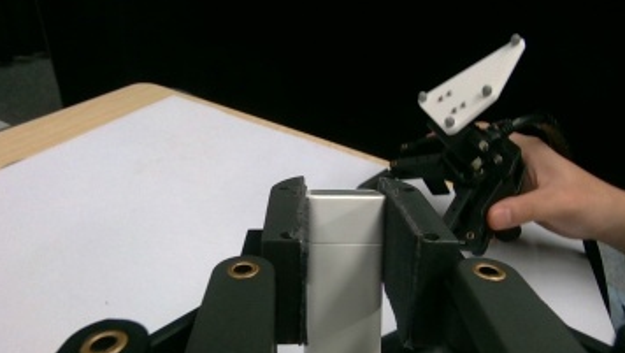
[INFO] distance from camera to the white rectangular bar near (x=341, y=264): 10 cm
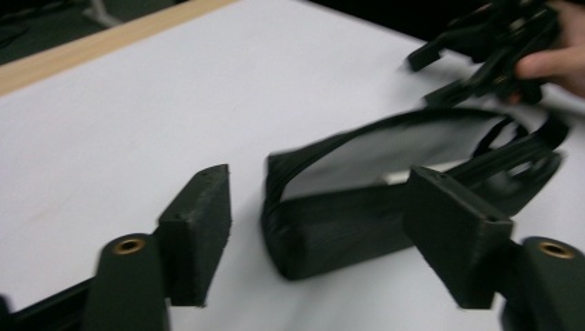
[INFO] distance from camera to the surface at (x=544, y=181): 20 cm
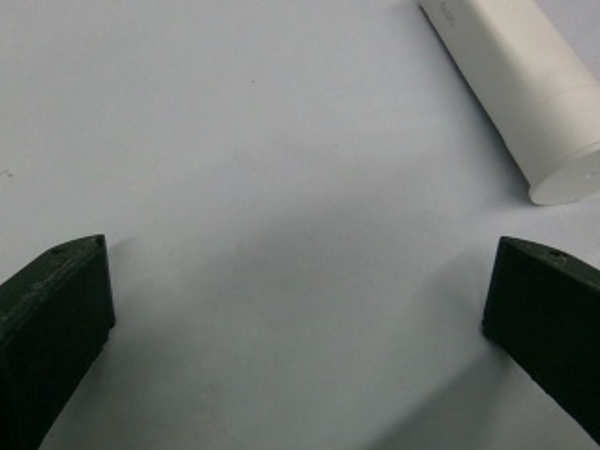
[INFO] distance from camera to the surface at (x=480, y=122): 13 cm
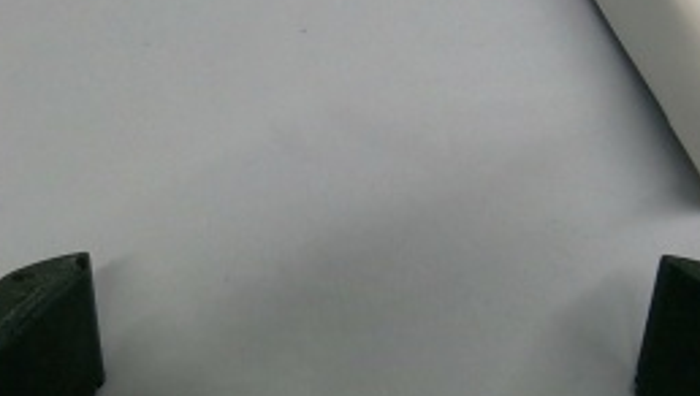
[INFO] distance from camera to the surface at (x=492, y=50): 14 cm
